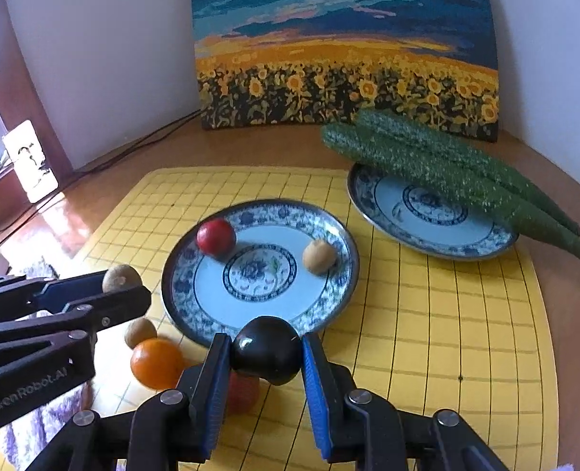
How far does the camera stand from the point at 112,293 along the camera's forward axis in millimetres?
130

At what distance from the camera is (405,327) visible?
7.02 inches

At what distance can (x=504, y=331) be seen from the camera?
0.532 ft

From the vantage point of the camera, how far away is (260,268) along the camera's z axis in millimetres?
224

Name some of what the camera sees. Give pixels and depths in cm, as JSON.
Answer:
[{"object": "dark plum", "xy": [267, 356], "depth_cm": 10.1}, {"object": "sunflower painting", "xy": [344, 64], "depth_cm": 38.4}]

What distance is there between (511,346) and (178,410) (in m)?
0.209

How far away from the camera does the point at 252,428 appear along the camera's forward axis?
140 millimetres

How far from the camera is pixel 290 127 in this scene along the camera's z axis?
438mm

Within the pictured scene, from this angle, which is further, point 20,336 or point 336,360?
point 336,360

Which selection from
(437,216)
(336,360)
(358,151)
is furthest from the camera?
(358,151)

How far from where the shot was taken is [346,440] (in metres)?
0.059

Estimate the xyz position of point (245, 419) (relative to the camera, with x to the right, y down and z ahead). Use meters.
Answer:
(-0.024, 0.105, 0.144)

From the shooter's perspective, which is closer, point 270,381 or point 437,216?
point 270,381

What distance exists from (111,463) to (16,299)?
12.3 cm

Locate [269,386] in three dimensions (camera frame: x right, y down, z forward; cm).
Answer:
(-1.1, 9.0, 15.9)

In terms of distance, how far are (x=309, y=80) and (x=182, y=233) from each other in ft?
0.993

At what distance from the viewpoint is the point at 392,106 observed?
0.395 metres

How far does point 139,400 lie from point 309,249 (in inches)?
6.24
